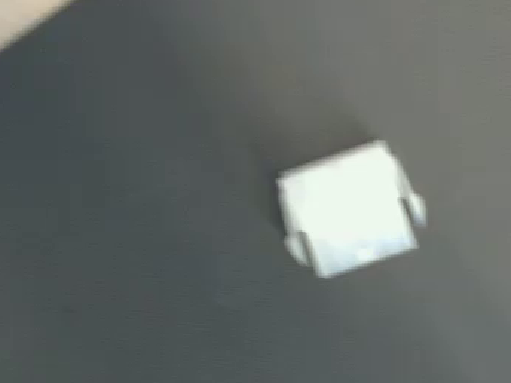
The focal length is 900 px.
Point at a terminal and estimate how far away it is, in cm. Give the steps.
Pixel: (346, 211)
Edge pixels: (283, 233), (411, 189)
Size in pixels = sqrt((411 - 283)^2 + (233 - 189)^2) = 135 px
Actual size ≈ 3.1 cm
Depth = focal length * actual size / size in pixels = 900 * 3.1 / 135 = 20.7 cm
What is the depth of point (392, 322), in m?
0.215
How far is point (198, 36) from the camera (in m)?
0.201
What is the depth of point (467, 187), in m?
0.208
